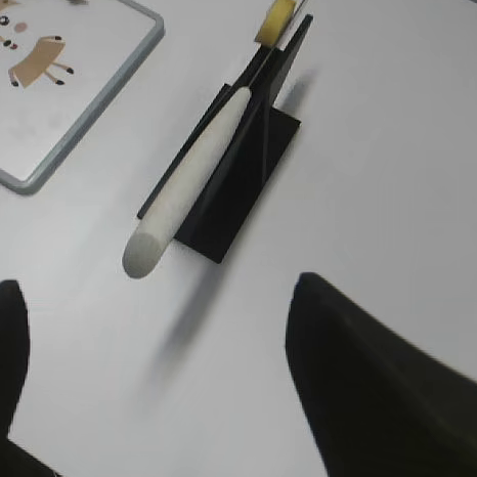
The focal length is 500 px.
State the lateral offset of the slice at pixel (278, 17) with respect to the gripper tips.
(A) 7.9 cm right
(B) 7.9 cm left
A
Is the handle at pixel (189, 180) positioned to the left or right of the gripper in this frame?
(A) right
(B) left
A
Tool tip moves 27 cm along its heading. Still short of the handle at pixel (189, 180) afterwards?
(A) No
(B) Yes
A
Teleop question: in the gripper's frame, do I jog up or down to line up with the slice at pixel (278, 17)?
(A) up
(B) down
A
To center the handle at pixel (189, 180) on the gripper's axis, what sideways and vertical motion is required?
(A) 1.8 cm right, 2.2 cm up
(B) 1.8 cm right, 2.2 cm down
B
